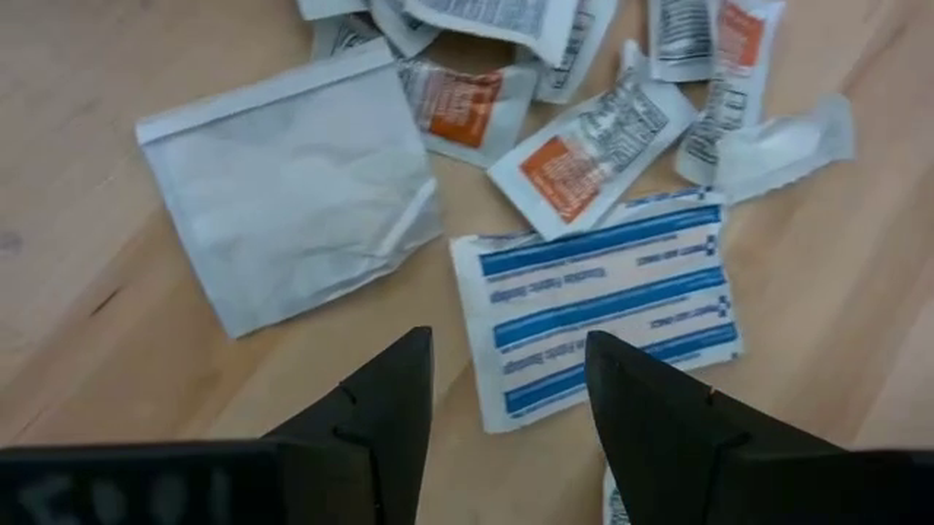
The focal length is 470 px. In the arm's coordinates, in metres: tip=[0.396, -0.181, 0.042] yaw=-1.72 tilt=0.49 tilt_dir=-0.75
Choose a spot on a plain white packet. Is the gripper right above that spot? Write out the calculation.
Plain white packet: pixel (292, 183)
Where the gripper would land: (472, 336)
Offset right in the picture ≈ -0.051 m
Offset up in the picture ≈ 0.043 m
Picture right, in the arm's axes = (cos(yaw), sin(yaw)) = (cos(-1.72), sin(-1.72)) = (-0.149, -0.989)
Picture up, in the arm's axes = (-sin(yaw), cos(yaw)) = (0.989, -0.149)
Move = offset right * picture right + offset up * picture up = -0.051 * (-0.149, -0.989) + 0.043 * (0.989, -0.149) = (0.050, 0.044) m
New position = tip + move = (0.396, -0.181) + (0.050, 0.044) = (0.446, -0.137) m
Distance to move = sqrt(0.050^2 + 0.044^2) = 0.067 m
Lined up (within 0.02 m)? 0.067 >= 0.02, so no
